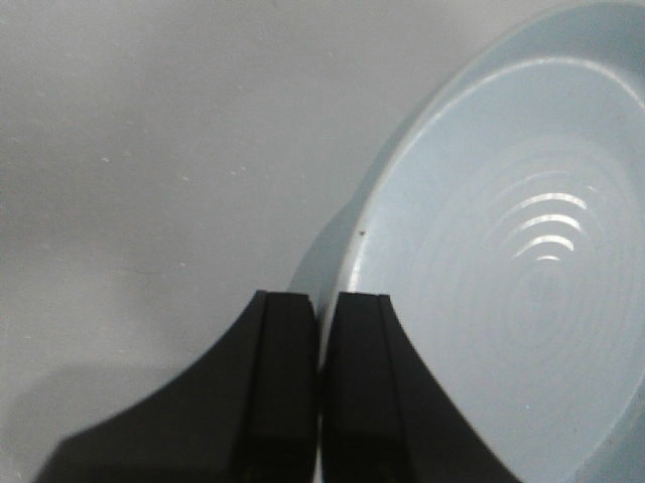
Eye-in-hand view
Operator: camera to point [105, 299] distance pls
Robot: 152 mm
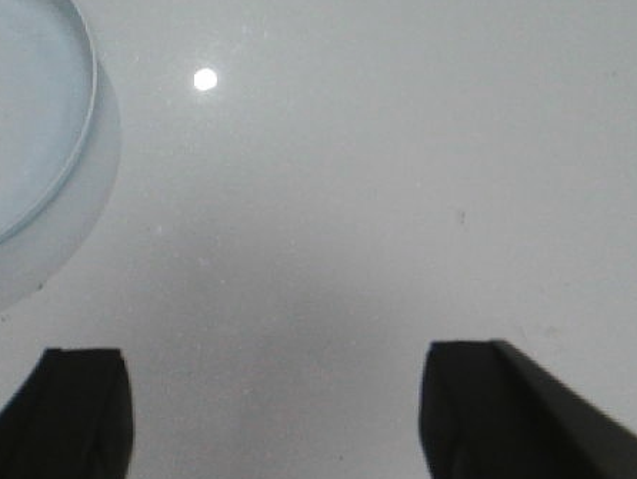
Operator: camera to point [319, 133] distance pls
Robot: 349 mm
